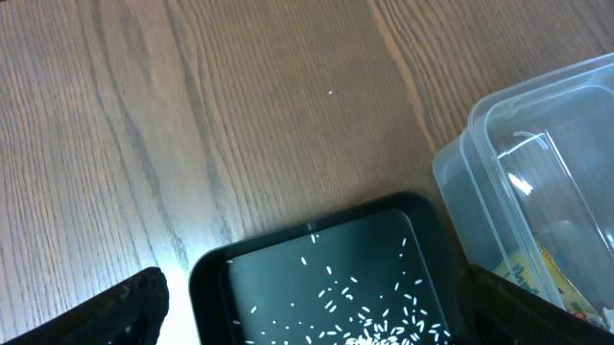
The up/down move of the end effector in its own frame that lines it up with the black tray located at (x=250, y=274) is 11.6 cm down.
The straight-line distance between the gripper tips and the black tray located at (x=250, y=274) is 17.6 cm.
